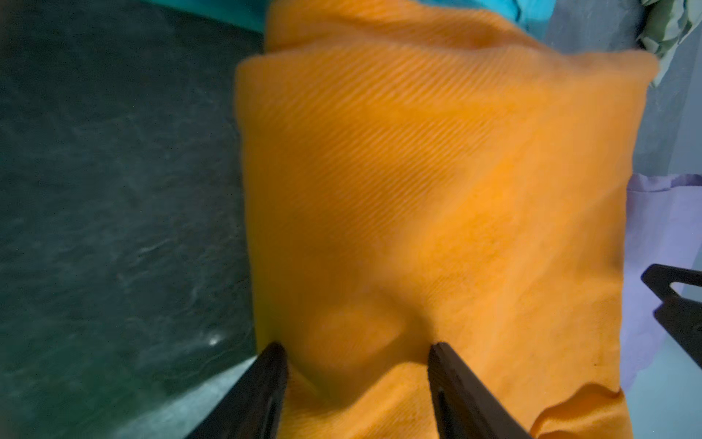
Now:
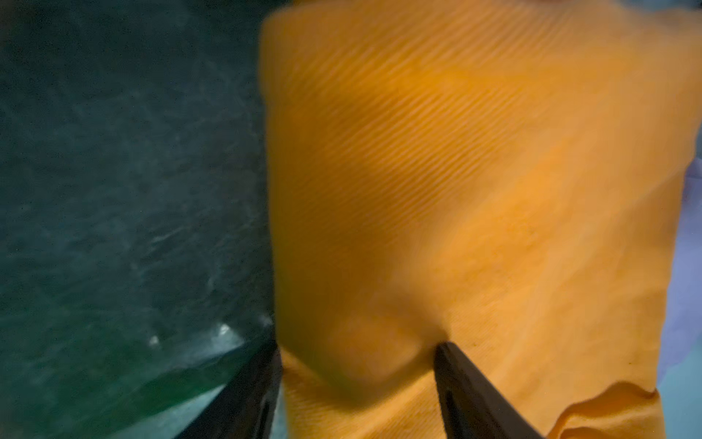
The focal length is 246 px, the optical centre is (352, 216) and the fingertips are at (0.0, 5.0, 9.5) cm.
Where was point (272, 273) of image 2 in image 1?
[250, 284]
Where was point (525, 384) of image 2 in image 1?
[498, 389]
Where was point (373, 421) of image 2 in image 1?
[352, 428]
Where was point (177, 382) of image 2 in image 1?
[156, 393]
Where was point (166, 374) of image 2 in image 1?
[147, 384]
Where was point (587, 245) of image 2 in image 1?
[545, 252]
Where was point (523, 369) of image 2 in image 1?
[496, 374]
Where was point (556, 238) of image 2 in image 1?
[512, 245]
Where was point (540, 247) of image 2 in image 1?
[502, 255]
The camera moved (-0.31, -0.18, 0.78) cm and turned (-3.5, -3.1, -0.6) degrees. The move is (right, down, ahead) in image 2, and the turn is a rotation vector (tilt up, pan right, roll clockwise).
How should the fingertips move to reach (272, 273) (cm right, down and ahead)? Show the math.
In image 1: (250, 284)
Lens distortion: small
With the camera's turn undone = (250, 284) rotated by (3.5, 3.1, 0.6) degrees = (266, 266)
Disparity in y = 266 − 273 = -7 px, too small to triangulate
Depth ≈ 8.8 cm
Right of the camera = (x − centre x) × depth ÷ focal length = (272 − 352) × 8.8 ÷ 246 = -2.9 cm
Down from the camera = (y − centre y) × depth ÷ focal length = (273 − 216) × 8.8 ÷ 246 = 2.0 cm
From the fingertips = (right, down, depth) − fingertips = (-2.9, 2.0, 8.8) − (0.0, 5.0, 9.5) = (-2.9, -3.0, -0.7) cm
If I closed now, would that point be between the fingertips? no
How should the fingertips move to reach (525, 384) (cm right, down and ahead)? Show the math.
In image 1: (498, 389)
Lens distortion: small
With the camera's turn undone = (498, 389) rotated by (3.5, 3.1, 0.6) degrees = (508, 374)
Disparity in x = 508 − 525 = -17 px
Pixels from centre = 508 − 352 = 156 px
Depth = (focal length × move right − pixels from centre × move ahead) ÷ disparity = (246 × (-0.31) − 156 × 0.78) ÷ (-17) = (-76.26 − 121.68) ÷ (-17) = -197.94 ÷ (-17) = 11.6 cm
Right of the camera ≈ 8.1 cm
Down from the camera ≈ 7.4 cm
From the fingertips = (right, down, depth) − fingertips = (8.1, 7.4, 11.6) − (0.0, 5.0, 9.5) = (8.1, 2.4, 2.1) cm
If I closed now, would that point be between the fingertips? no
